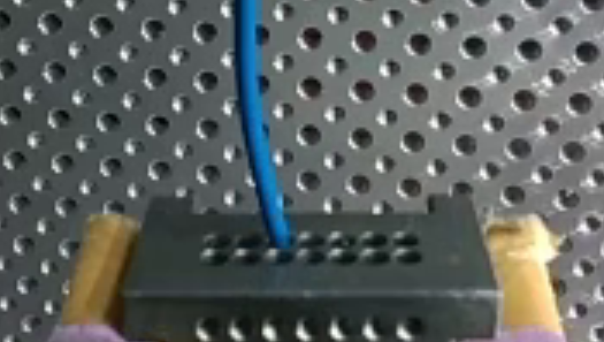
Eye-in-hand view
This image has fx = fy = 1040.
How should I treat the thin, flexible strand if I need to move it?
Hold it gently and avoid sharp bends.
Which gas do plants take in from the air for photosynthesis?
Carbon dioxide
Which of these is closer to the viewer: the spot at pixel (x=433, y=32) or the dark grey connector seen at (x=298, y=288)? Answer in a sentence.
Out of the spot at pixel (x=433, y=32) and the dark grey connector seen at (x=298, y=288), closest to the camera is the dark grey connector seen at (x=298, y=288).
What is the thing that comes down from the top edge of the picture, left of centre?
It is a blue wire or thin cable.
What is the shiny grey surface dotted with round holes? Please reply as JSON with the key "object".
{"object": "perforated metal sheet"}
